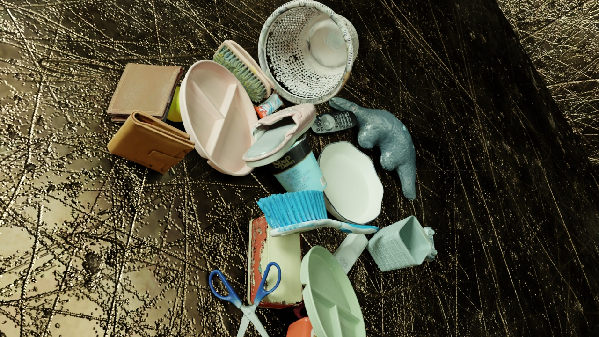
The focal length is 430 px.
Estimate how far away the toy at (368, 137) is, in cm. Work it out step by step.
Edges: (330, 99), (416, 196)
Real size ≈ 34.7 cm
Size in pixels = √((416 − 330)² + (196 − 99)²) = 130 px
Depth = focal length × real size / size in pixels = 430 × 34.7 / 130 = 114.8 cm
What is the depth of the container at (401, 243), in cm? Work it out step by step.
Edges: (373, 259), (434, 232)
Real size ≈ 15.5 cm
Size in pixels = √((434 − 373)² + (259 − 232)²) = 67 px
Depth = focal length × real size / size in pixels = 430 × 15.5 / 67 = 99.5 cm
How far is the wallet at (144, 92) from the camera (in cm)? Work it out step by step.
Edges: (111, 120), (182, 68)
Real size ≈ 15.3 cm
Size in pixels = √((182 − 111)² + (120 − 68)²) = 88 px
Depth = focal length × real size / size in pixels = 430 × 15.3 / 88 = 74.8 cm
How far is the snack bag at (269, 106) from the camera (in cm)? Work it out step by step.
Edges: (257, 114), (280, 98)
Real size ≈ 6.3 cm
Size in pixels = √((280 − 257)² + (114 − 98)²) = 28 px
Depth = focal length × real size / size in pixels = 430 × 6.3 / 28 = 96.8 cm
